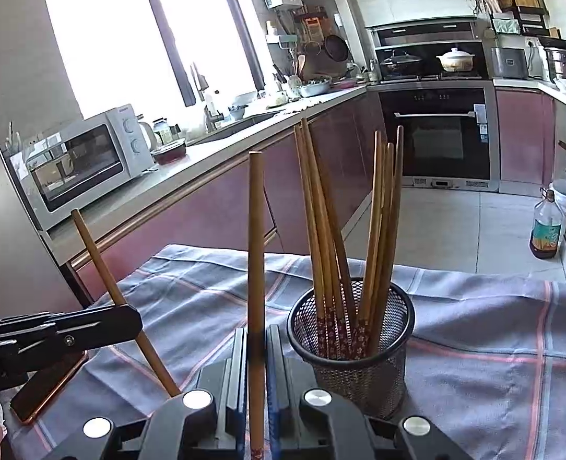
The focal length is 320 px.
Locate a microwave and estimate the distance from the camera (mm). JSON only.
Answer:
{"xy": [84, 158], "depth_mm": 806}

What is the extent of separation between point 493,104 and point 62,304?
234.6 cm

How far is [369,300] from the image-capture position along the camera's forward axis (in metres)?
0.227

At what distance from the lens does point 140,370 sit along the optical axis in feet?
1.061

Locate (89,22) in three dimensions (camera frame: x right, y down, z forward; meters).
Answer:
(-0.905, -1.057, 1.116)

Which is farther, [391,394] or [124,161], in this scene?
[124,161]

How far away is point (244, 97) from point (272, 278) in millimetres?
1675

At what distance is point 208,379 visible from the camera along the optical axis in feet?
0.285

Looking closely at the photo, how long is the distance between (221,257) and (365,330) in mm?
326

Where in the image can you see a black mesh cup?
(376, 367)

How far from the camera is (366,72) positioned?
2.368 meters

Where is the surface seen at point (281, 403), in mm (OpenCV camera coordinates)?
(0, 46, 77)

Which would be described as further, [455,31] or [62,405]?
[455,31]

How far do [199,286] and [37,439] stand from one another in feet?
1.060

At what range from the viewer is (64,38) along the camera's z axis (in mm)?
1022

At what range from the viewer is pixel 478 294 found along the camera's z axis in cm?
29.4

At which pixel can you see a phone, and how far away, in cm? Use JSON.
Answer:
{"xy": [47, 389], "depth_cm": 30.9}

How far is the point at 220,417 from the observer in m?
0.071

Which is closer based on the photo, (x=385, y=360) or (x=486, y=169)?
(x=385, y=360)

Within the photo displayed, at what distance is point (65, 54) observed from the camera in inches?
41.04
